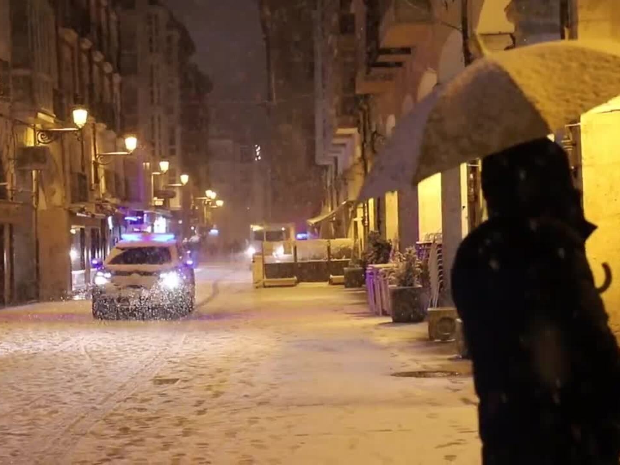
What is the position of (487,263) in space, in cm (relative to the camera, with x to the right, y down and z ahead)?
(52, 9, 279)

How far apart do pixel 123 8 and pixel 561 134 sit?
57.9 m

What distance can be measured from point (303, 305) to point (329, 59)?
19453 mm

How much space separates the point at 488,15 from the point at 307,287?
22.7 meters

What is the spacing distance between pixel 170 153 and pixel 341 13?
39634mm

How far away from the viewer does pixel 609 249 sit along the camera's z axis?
9.72 m

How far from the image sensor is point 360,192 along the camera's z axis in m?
3.85

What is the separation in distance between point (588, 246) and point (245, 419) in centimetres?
388

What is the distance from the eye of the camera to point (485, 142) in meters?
3.05

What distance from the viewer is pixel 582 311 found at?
2.68 meters

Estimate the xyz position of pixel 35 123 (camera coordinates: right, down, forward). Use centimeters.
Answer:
(-924, -367, 3182)

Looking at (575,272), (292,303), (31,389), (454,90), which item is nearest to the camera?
(575,272)

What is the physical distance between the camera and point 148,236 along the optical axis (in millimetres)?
32703

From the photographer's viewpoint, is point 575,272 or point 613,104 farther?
point 613,104

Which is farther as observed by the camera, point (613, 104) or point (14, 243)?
point (14, 243)

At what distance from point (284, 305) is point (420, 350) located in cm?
1214

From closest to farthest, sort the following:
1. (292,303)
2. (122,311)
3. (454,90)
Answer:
1. (454,90)
2. (122,311)
3. (292,303)

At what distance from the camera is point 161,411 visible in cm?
947

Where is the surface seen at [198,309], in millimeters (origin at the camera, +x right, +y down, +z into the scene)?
(-2935, 2031, 24774)

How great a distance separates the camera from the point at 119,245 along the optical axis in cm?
2268

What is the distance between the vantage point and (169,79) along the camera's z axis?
73.0m

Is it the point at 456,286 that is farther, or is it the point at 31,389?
the point at 31,389

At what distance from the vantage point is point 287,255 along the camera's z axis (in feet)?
123
